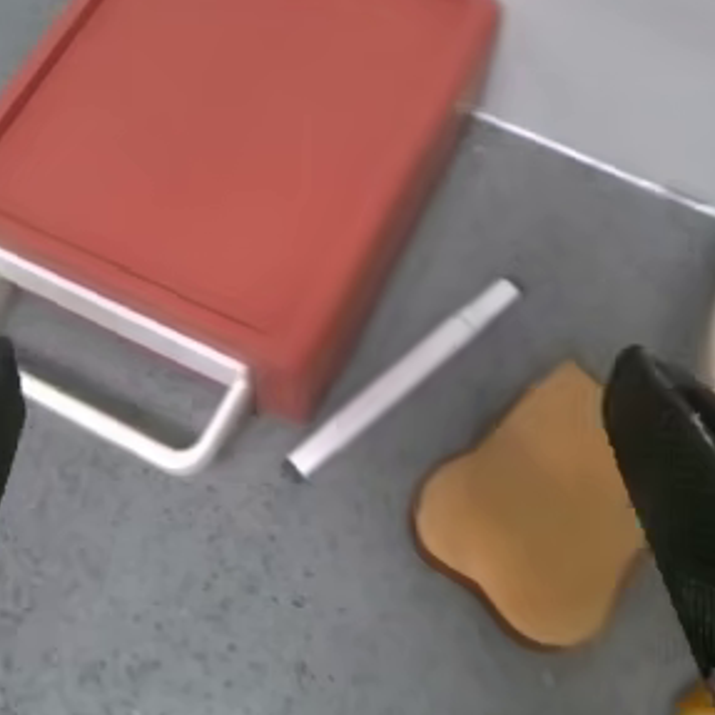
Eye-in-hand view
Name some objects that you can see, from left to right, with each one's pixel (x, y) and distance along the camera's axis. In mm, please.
- white marker: [462, 327], 395 mm
- brown wooden piece: [536, 519], 353 mm

